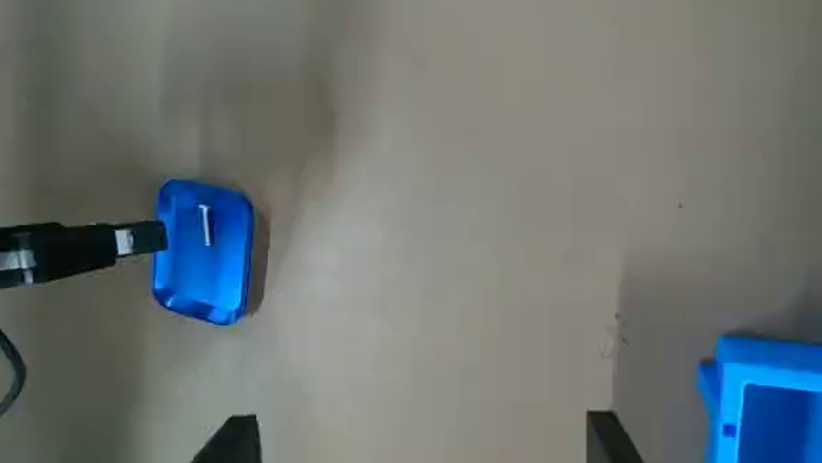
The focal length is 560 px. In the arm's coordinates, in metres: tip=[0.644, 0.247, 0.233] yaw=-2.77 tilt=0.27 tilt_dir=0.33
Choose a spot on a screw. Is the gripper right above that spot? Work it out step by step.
Screw: pixel (205, 225)
Where the gripper would land: (539, 268)
Offset right in the image ≈ -0.256 m
Offset up in the image ≈ 0.024 m
Image right, in the arm's axes = (cos(yaw), sin(yaw)) = (cos(-2.77), sin(-2.77)) = (-0.932, -0.363)
Image up, in the arm's axes = (-sin(yaw), cos(yaw)) = (0.363, -0.932)
Move = offset right × image right + offset up × image up = -0.256 × (-0.932, -0.363) + 0.024 × (0.363, -0.932) = (0.247, 0.071) m
Goal = tip + move = (0.644, 0.247) + (0.247, 0.071) = (0.891, 0.318) m
Length of the move = √(0.247² + 0.071²) = 0.257 m
Lined up (within 0.02 m)? 0.257 ≥ 0.02, so no
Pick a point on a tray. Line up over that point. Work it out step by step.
Tray: pixel (216, 274)
Where the gripper would land: (539, 268)
Offset right in the image ≈ -0.251 m
Offset up in the image ≈ -0.014 m
Image right, in the arm's axes = (cos(yaw), sin(yaw)) = (cos(-2.77), sin(-2.77)) = (-0.932, -0.363)
Image up, in the arm's axes = (-sin(yaw), cos(yaw)) = (0.363, -0.932)
Move = offset right × image right + offset up × image up = -0.251 × (-0.932, -0.363) + (-0.014) × (0.363, -0.932) = (0.229, 0.104) m
Goal = tip + move = (0.644, 0.247) + (0.229, 0.104) = (0.873, 0.351) m
Length of the move = √(0.229² + 0.104²) = 0.252 m
Lined up before moving (within 0.02 m)? 0.252 ≥ 0.02, so no
